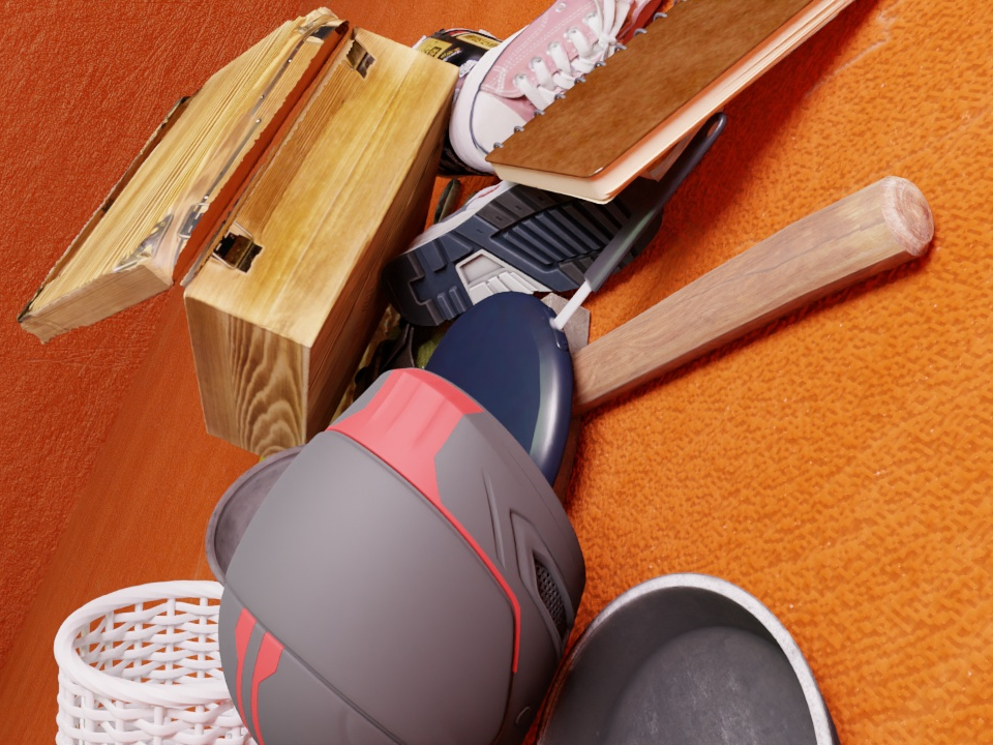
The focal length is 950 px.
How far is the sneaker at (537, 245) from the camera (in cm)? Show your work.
Edges: (385, 270), (649, 202)
Real size across the view ≈ 20.3 cm
Size in pixels = √((649 − 385)² + (270 − 202)²) = 273 px
Distance from the camera = focal length × real size / size in pixels = 950 × 20.3 / 273 = 70.6 cm
